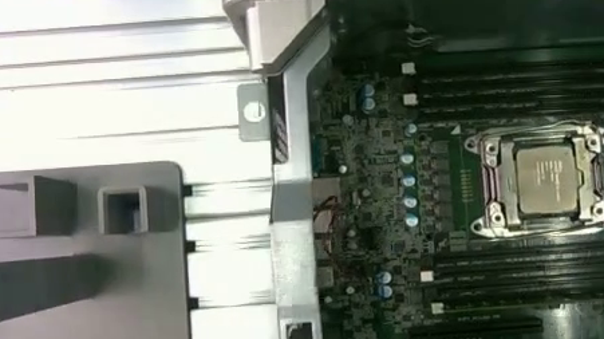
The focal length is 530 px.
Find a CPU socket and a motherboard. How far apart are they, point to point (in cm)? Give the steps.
CPU socket: at (541, 170), depth ≈ 35.3 cm
Motherboard: at (533, 213), depth ≈ 35.2 cm
Offset across the image ≈ 2.9 cm
Depth offset = 35.3 − 35.2 = 0.1 cm
Distance = √(offset across the image² + depth offset²) = √(2.9² + 0.1²) = 2.9 cm
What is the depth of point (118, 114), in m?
0.374
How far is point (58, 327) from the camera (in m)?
0.361
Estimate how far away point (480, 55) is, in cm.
36.2
